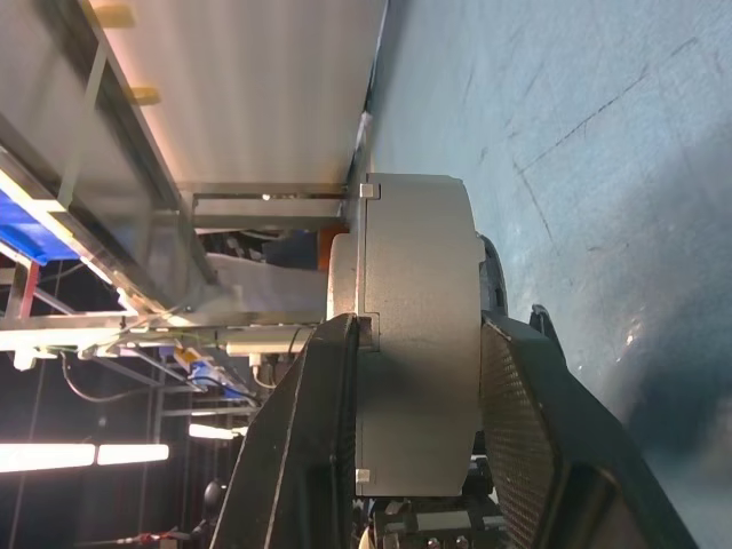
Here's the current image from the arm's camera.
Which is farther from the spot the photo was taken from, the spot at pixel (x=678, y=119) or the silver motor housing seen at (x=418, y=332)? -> the spot at pixel (x=678, y=119)
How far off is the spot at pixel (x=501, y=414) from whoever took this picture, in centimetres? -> ~7.8 cm
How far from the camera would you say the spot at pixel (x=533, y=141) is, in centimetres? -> ~23.4 cm
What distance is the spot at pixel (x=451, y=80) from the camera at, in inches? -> ~14.4 in
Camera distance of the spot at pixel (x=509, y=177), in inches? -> ~10.2 in
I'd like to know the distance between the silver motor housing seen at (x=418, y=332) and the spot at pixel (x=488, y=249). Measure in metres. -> ~0.035 m
